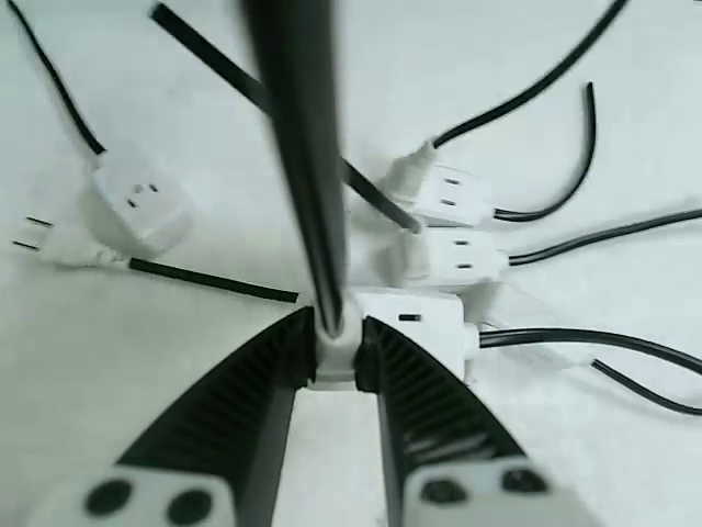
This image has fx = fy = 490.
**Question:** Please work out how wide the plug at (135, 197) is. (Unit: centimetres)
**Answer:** Maybe 4.9 centimetres.

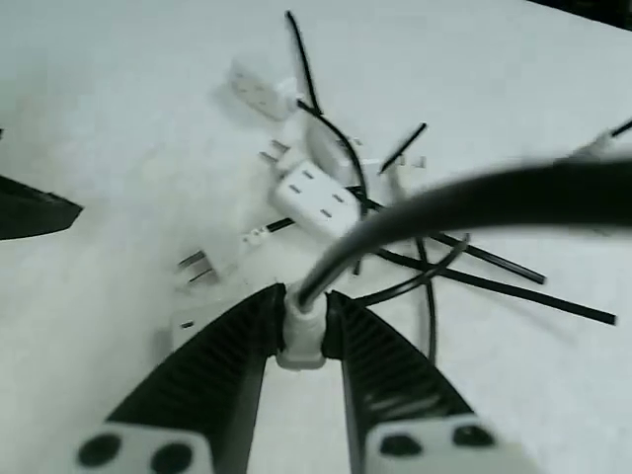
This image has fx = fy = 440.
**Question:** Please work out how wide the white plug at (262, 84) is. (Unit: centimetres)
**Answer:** Maybe 3.3 centimetres.

